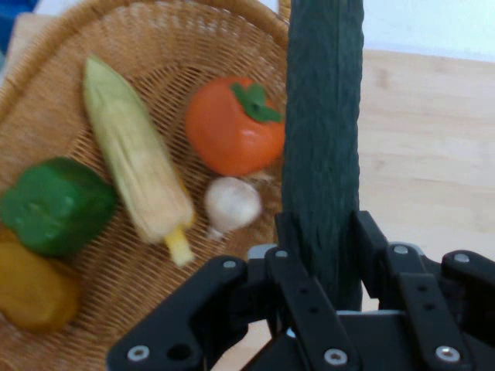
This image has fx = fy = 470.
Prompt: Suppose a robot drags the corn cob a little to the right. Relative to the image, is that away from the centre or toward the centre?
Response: Toward the centre

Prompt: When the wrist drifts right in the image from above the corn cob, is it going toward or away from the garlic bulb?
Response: Toward

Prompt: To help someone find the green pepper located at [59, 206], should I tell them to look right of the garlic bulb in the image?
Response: No

